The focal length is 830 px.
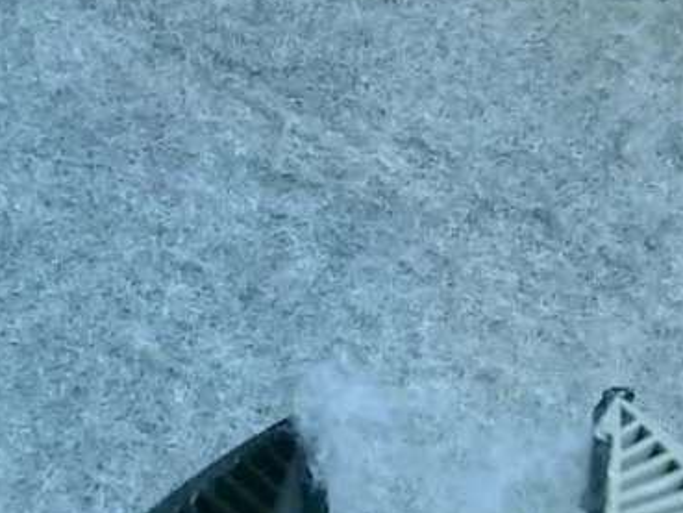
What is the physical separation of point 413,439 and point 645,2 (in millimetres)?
119

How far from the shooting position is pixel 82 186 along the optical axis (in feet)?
0.616

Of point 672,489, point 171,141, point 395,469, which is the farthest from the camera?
point 171,141

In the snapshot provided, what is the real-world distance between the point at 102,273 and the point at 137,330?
0.049ft

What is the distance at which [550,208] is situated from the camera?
188 millimetres

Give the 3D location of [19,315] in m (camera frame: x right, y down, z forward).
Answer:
(-0.068, 0.013, 0.179)

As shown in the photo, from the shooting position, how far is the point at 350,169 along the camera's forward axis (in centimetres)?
19.0

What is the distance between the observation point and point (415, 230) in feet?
0.610

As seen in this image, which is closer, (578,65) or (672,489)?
(672,489)

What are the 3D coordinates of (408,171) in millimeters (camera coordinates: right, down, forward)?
(15, -19, 190)

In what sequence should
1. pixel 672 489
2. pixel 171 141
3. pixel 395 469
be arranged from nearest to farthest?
pixel 672 489, pixel 395 469, pixel 171 141

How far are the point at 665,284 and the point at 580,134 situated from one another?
39mm

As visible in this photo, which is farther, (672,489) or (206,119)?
(206,119)

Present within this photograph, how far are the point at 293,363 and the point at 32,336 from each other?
5.5 centimetres

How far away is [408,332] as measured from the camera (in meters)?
0.179

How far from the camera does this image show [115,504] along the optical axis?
0.552 ft

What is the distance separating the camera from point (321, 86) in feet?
0.640

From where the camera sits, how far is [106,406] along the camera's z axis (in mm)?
174

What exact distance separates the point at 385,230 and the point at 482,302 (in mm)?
27

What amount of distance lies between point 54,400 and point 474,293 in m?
0.091

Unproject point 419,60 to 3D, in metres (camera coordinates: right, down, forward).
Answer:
(0.018, -0.046, 0.197)

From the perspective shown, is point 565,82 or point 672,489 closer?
point 672,489

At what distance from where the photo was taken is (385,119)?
0.193 metres
